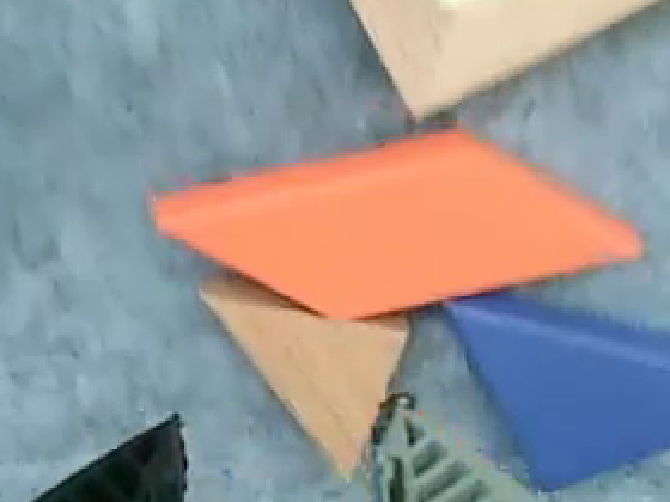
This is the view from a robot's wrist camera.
> Compute the depth of the point at (84, 142) in camera coordinates. Round it. Don't use digits.
sixteen centimetres
> The point at (479, 462) and the point at (417, 331): which one is nearer to the camera?
the point at (479, 462)
> The point at (84, 142) and the point at (537, 113): distance? Round it. Don't use digits.
seven centimetres
